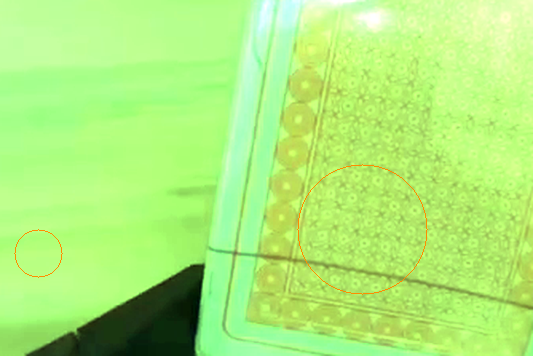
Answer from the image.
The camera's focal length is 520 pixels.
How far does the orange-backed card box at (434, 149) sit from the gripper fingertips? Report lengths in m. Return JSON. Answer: {"result_m": 0.037}
